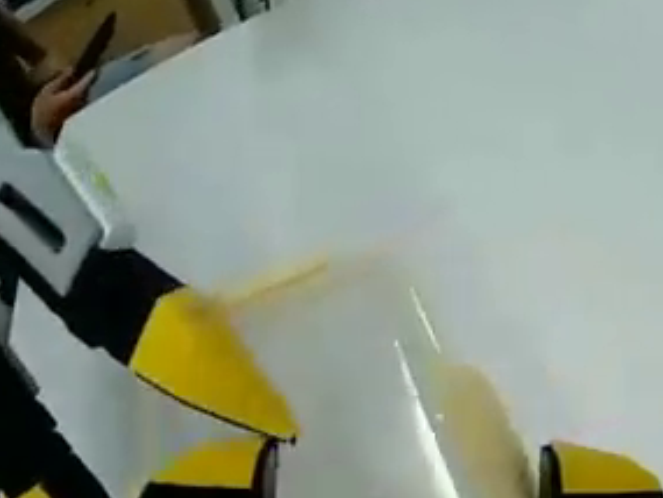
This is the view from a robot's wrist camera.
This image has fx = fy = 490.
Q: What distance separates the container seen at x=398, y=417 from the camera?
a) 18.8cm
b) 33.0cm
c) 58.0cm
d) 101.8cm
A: a)
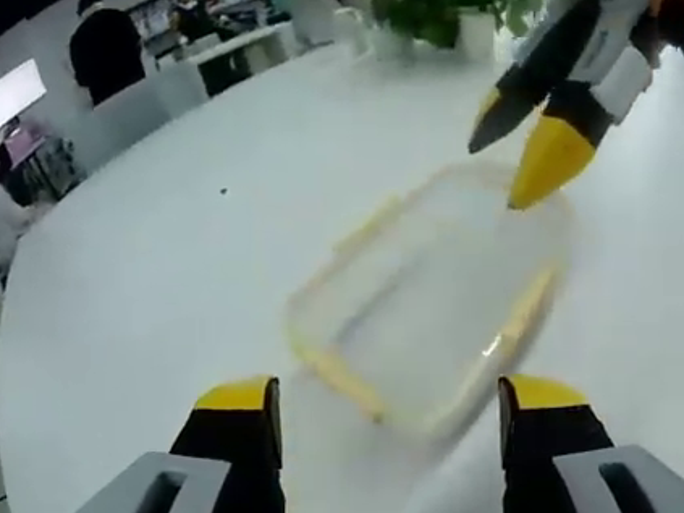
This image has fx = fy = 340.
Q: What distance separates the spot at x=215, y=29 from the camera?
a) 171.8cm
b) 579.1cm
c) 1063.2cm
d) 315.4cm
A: d)
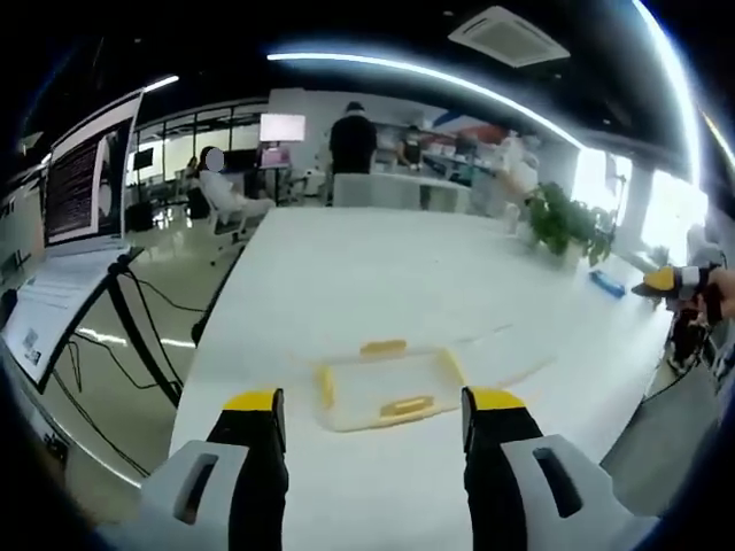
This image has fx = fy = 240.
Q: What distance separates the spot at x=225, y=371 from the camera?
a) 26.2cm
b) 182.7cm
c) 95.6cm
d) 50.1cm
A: a)
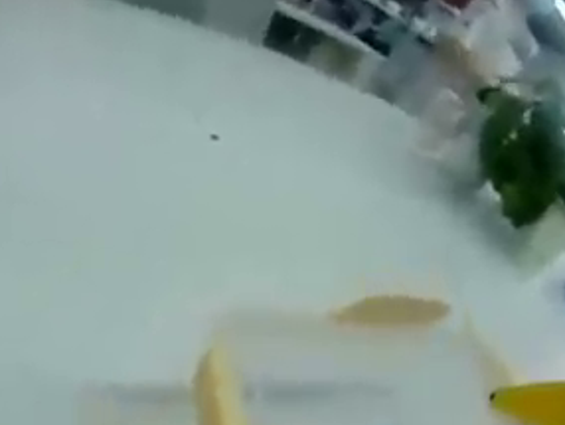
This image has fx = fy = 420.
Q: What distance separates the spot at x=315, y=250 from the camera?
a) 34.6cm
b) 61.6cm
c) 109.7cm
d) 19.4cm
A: a)
